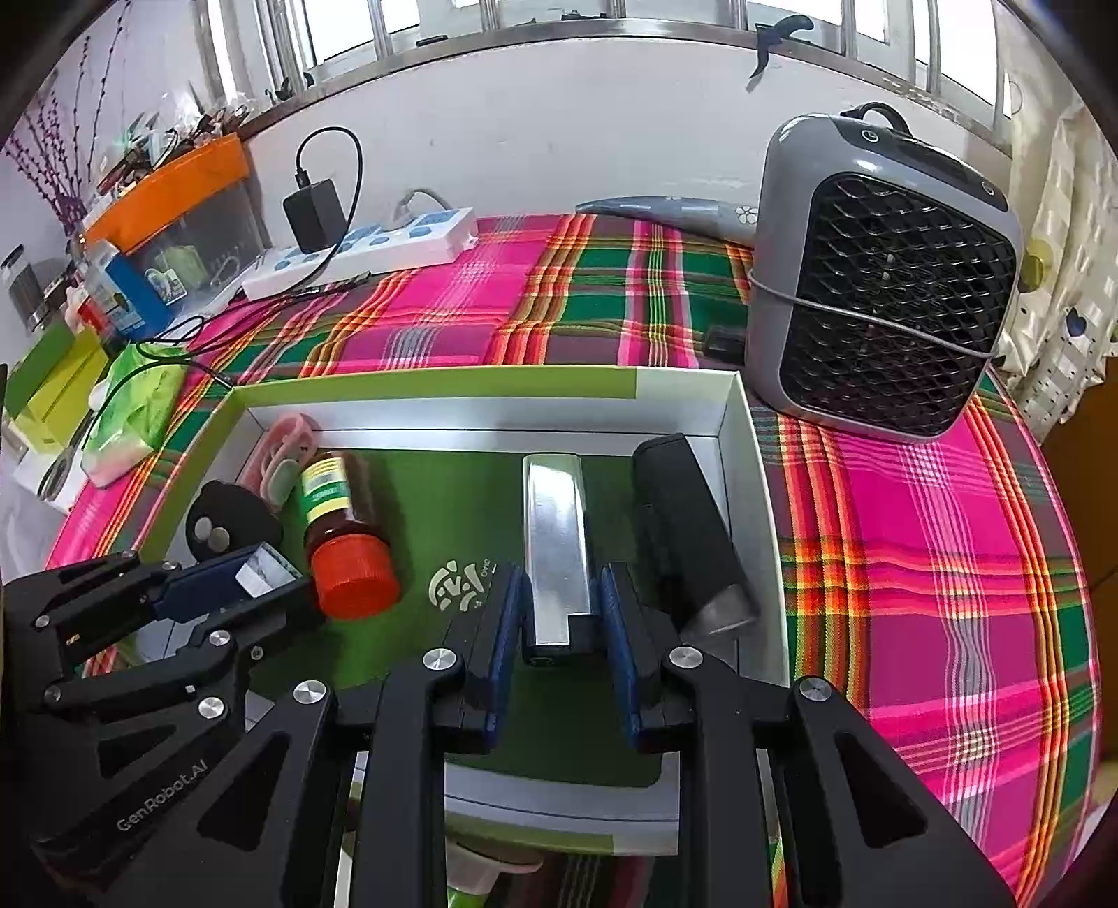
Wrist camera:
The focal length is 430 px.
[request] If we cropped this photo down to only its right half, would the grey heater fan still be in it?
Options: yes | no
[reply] yes
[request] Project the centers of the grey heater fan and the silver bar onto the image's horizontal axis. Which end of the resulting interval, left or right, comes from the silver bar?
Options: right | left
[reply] left
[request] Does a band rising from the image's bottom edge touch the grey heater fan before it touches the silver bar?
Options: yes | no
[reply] no
